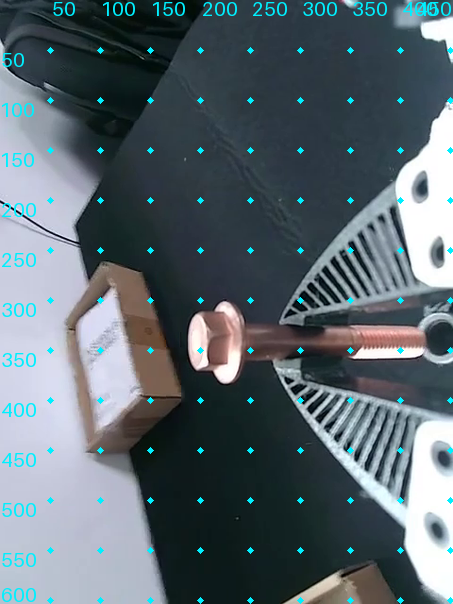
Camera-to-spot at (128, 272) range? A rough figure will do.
approx. 51 centimeters
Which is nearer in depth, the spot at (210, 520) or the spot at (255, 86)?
the spot at (210, 520)
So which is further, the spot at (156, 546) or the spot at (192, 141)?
the spot at (192, 141)
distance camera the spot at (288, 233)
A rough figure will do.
approx. 37 centimeters
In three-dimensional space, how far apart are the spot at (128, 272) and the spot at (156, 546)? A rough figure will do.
approx. 29 centimeters
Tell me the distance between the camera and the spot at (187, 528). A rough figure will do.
approx. 39 centimeters
